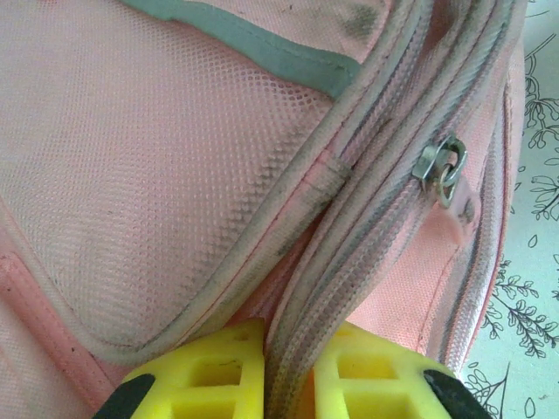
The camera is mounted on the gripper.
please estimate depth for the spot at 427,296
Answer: About 10.7cm
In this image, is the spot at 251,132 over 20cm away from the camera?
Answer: No
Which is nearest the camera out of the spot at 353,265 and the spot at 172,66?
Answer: The spot at 353,265
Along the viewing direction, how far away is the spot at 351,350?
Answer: About 7.2cm
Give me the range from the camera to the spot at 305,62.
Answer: About 8.0cm
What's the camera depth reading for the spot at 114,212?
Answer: About 9.1cm
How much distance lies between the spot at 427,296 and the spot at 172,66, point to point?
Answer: About 10.5cm
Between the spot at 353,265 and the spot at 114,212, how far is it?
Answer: About 6.5cm
